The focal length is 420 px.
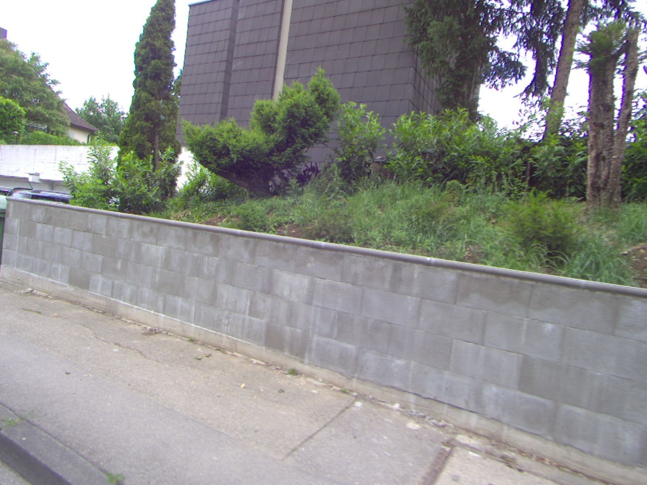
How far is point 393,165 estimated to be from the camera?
7.11 m

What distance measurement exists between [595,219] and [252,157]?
4920 millimetres

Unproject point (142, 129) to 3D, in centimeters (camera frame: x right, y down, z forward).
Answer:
(-362, -218, 830)

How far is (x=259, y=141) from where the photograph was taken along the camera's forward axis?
7.03 metres

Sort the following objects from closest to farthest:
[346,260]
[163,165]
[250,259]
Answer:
[346,260]
[250,259]
[163,165]

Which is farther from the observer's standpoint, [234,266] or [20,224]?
[20,224]

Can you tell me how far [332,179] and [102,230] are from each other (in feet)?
10.7

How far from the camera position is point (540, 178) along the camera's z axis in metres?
6.87

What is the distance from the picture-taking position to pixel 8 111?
19.6 meters

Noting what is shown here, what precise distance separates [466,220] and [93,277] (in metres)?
5.18

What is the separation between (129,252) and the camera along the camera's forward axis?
5143 mm

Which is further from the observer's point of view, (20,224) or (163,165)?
(163,165)

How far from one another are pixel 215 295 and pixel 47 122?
30812mm

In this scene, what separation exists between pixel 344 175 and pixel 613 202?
400 cm

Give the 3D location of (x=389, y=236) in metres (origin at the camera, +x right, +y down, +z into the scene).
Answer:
(0.87, -0.08, 5.61)

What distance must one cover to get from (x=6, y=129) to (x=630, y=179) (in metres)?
24.2

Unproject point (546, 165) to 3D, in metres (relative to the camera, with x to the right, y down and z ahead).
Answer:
(3.17, -1.05, 6.10)

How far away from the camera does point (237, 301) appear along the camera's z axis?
4.27m

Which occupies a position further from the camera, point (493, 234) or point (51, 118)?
point (51, 118)

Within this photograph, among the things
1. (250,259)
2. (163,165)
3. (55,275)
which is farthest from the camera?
(163,165)

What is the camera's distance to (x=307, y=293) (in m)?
3.90

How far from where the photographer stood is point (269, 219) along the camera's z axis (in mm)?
6275

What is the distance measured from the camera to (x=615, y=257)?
415 cm
